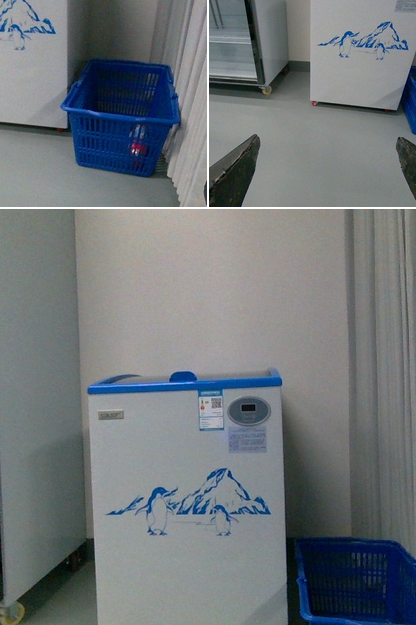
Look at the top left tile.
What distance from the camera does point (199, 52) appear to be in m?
0.684

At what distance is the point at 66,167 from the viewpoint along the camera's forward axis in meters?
0.886

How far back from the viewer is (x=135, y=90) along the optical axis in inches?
43.66

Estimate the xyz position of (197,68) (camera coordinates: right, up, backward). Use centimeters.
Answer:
(22.6, 8.3, -70.0)

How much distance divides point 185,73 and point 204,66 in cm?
15.5

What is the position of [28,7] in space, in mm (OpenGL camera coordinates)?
(-219, 279, -786)

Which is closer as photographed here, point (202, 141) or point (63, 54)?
point (202, 141)

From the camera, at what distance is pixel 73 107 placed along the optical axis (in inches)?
32.57

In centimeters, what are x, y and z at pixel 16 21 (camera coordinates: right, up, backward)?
(-26.2, 24.5, -80.3)

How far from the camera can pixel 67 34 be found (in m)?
0.831

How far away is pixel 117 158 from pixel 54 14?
47.1cm

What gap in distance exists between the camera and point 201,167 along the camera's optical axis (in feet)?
2.048

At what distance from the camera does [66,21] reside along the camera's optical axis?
802mm

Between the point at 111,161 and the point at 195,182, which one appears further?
the point at 111,161

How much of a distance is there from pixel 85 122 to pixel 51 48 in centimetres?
25.3

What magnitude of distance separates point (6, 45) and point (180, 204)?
688 mm

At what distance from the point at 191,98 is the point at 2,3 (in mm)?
593

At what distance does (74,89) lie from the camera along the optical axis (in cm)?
86.5

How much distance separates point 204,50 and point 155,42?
21.29 inches

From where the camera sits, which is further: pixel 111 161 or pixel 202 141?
pixel 111 161

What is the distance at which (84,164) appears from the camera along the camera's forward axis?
2.893 feet
